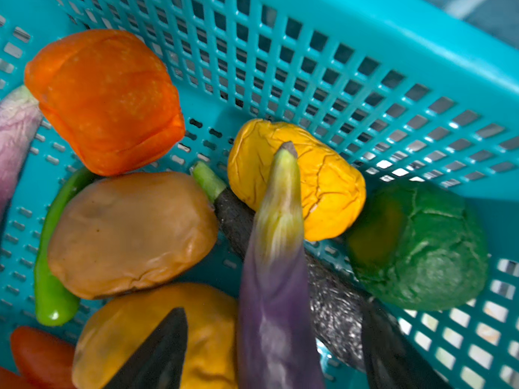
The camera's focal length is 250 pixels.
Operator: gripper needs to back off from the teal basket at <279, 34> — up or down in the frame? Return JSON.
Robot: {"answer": "down"}
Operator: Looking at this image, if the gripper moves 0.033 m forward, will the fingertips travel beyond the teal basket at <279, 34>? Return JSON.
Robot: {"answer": false}
